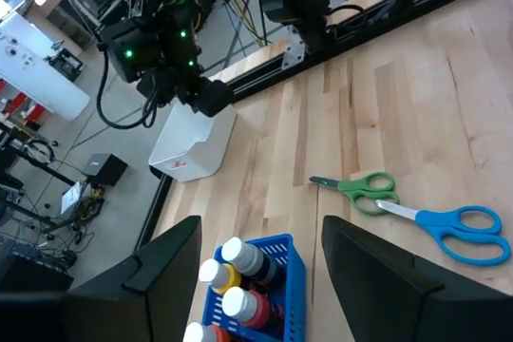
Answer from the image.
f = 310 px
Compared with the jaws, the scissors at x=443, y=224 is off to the right.
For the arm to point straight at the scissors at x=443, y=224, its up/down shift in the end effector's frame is 9 centimetres down.
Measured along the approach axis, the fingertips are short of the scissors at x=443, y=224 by 17 centimetres.
